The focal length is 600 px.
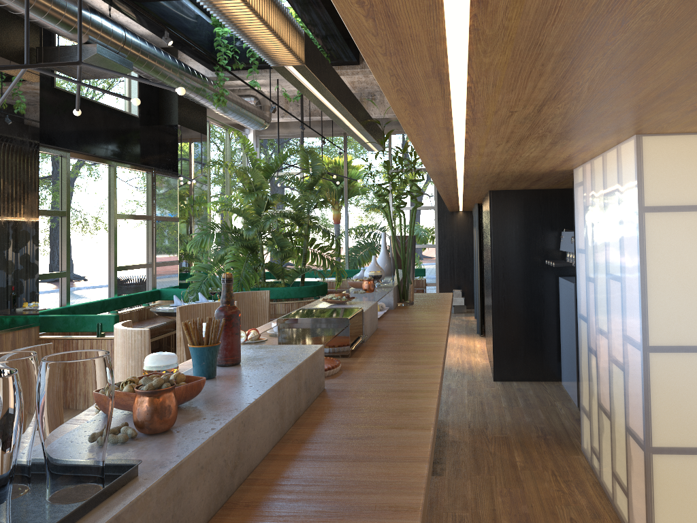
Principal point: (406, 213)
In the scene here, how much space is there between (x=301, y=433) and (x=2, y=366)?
0.89 meters

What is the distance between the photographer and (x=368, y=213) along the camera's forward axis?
12991 mm

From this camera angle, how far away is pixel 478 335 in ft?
30.4

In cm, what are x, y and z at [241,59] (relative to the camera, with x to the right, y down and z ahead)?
(-234, -218, 859)

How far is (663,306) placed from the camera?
2811 mm

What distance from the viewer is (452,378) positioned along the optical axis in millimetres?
6544

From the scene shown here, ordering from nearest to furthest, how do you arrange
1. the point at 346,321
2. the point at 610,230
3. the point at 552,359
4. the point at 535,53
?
1. the point at 535,53
2. the point at 346,321
3. the point at 610,230
4. the point at 552,359

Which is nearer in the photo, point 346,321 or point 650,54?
point 650,54

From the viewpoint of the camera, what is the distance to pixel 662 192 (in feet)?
9.28

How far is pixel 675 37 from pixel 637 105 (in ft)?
2.57

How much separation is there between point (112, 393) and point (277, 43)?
5.46ft

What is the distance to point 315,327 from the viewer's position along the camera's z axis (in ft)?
8.27

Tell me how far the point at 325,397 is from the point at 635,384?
5.56ft

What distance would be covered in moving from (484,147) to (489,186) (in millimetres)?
2816

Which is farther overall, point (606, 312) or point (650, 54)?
point (606, 312)

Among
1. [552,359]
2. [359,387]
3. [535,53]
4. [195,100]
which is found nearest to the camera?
[535,53]

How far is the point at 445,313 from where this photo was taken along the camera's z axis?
13.1 ft

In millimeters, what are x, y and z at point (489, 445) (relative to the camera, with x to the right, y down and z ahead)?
(617, 1722, 4477)

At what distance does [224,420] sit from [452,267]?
11.4m

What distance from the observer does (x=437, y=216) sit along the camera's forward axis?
42.0 ft

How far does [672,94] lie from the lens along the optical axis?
2.02 metres

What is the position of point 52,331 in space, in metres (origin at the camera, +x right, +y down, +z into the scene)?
(-3.49, 1.16, 5.95)

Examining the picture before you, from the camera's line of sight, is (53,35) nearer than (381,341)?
No
